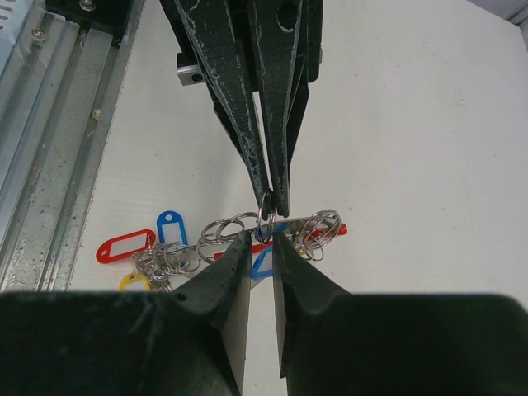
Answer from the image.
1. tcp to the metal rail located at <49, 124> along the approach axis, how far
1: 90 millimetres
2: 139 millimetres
2
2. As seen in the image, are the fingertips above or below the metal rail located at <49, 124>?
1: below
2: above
1
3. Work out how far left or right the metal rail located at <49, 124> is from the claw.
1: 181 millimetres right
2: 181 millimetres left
2
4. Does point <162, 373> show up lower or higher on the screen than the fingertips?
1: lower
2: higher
1
